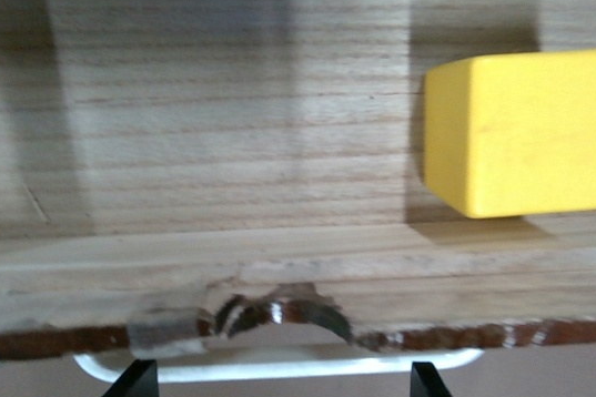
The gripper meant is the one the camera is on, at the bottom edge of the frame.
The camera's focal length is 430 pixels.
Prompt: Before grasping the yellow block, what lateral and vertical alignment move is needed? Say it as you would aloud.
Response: Right by three inches and up by four inches

